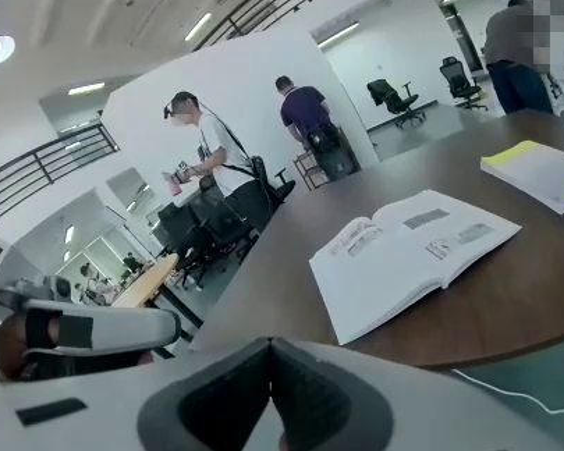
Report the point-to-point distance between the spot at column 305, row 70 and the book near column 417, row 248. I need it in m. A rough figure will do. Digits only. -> 2.8
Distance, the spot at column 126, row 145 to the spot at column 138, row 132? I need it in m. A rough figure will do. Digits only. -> 0.5
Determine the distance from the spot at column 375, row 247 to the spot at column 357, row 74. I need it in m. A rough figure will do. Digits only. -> 5.1
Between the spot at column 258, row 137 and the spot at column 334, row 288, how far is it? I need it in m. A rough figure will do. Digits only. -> 2.8
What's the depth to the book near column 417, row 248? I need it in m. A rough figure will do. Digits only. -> 0.3
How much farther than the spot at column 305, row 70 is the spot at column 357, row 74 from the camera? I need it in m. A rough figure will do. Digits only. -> 1.7
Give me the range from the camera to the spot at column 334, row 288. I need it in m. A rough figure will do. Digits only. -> 0.4
